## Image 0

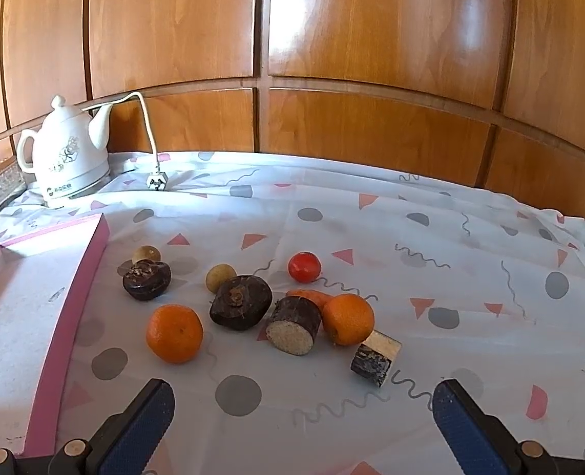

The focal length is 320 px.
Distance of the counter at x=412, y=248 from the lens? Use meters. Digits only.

0.347

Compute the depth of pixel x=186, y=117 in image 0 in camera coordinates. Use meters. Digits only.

0.520

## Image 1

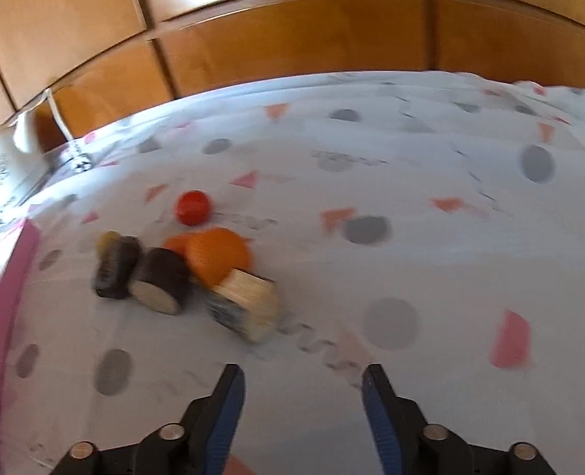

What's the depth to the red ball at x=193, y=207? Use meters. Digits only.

0.236

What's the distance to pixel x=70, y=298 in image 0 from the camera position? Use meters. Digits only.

0.212

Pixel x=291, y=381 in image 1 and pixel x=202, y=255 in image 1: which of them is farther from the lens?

pixel x=202, y=255 in image 1

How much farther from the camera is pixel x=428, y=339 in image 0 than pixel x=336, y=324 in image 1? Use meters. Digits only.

0.070

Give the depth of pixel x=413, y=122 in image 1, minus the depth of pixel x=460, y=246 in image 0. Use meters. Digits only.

-0.052

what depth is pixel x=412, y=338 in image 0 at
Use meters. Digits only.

0.231

